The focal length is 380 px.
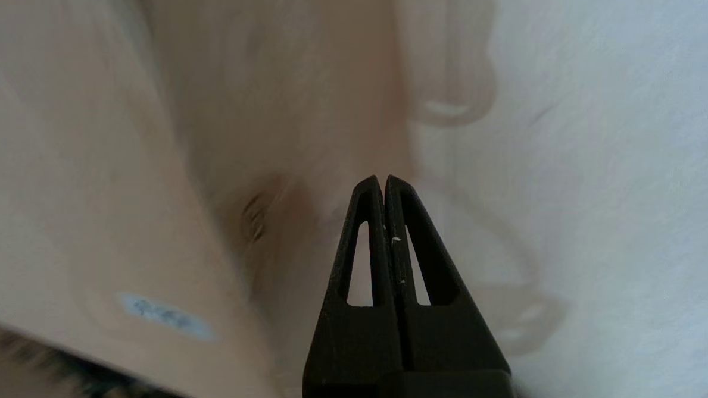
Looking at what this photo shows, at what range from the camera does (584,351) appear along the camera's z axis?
0.31m

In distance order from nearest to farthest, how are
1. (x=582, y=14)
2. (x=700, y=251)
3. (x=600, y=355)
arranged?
1. (x=582, y=14)
2. (x=700, y=251)
3. (x=600, y=355)

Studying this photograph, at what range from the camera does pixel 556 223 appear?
23.2cm

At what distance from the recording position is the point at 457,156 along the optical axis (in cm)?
22.5

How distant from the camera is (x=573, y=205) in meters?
0.22

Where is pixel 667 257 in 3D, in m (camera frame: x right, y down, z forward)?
(0.182, 0.034, 0.220)

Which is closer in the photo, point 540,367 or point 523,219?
point 523,219

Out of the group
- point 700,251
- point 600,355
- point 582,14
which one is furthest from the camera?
point 600,355

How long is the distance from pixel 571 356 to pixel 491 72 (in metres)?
0.27

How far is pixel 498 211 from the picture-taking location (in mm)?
242

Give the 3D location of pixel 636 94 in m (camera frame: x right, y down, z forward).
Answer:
(0.125, -0.047, 0.169)

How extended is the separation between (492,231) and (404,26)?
0.14m

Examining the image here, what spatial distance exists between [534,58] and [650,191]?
3.78 inches

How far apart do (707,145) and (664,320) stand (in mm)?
144

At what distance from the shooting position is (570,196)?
21.6cm

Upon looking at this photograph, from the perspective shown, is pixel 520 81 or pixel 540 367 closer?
pixel 520 81

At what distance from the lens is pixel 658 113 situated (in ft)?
0.56

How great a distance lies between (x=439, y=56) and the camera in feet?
0.62

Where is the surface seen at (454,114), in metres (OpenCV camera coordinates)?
(0.054, -0.046, 0.208)

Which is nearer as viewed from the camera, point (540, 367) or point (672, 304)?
point (672, 304)

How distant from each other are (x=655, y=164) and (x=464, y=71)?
0.10 m

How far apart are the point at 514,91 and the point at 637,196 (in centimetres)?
8.9

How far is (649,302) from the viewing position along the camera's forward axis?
0.25 m
